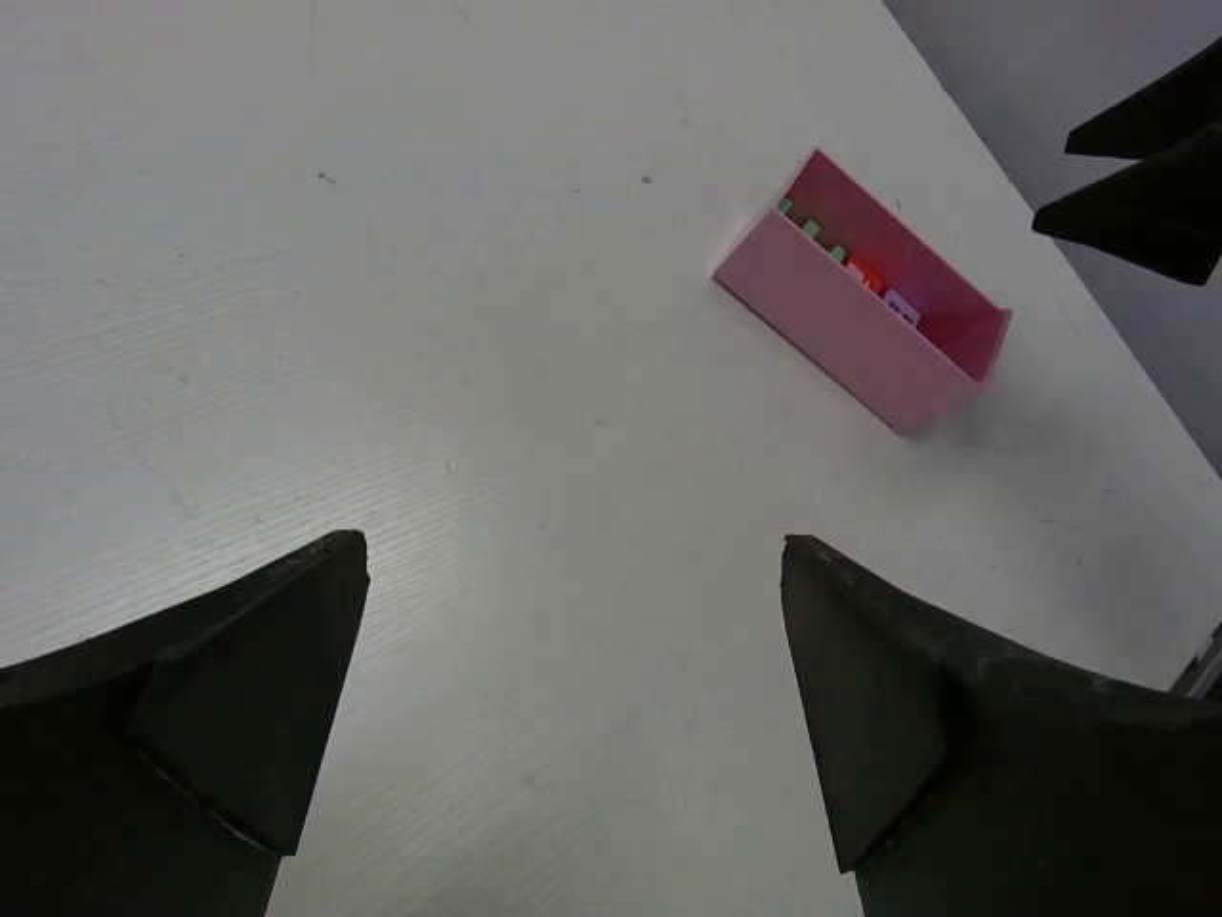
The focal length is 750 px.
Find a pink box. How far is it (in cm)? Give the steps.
Pixel: (909, 373)
Edge pixels: (766, 214), (977, 392)
Span in pixels = sqrt((977 - 766)^2 + (392 - 214)^2) = 276 px
True span ≈ 16.5 cm
Distance = focal length * true span / span in pixels = 750 * 16.5 / 276 = 44.8 cm
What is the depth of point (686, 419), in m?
0.442
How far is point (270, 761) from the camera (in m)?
0.108
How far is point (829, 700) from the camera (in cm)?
11.8
